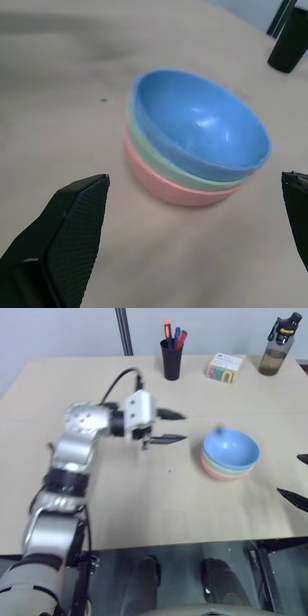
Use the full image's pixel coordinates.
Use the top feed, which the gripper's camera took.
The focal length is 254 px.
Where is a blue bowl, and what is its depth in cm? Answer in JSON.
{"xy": [198, 124], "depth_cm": 30.5}
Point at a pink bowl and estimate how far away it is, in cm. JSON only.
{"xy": [164, 187], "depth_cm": 22.5}
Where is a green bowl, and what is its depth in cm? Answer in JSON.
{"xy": [164, 164], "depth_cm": 21.0}
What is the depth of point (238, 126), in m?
0.289
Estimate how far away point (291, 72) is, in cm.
60.7
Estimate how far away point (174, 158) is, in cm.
20.6
